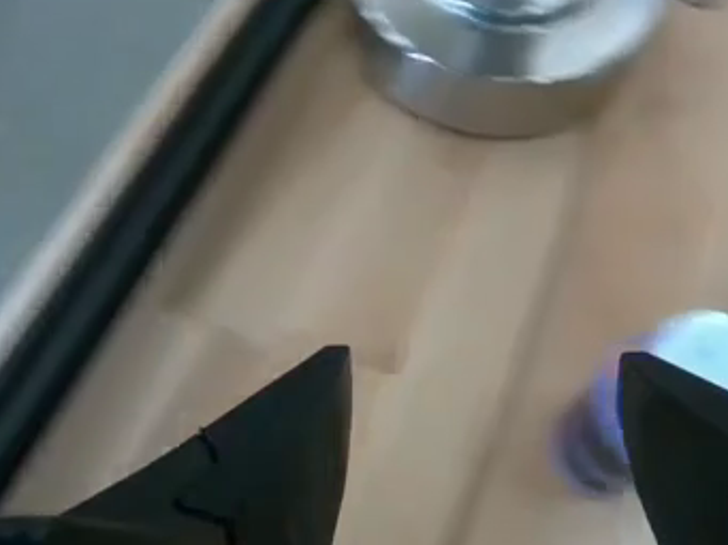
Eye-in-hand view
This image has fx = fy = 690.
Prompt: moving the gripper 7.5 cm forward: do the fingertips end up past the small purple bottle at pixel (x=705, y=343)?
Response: yes

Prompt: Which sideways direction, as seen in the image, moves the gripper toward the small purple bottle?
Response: right

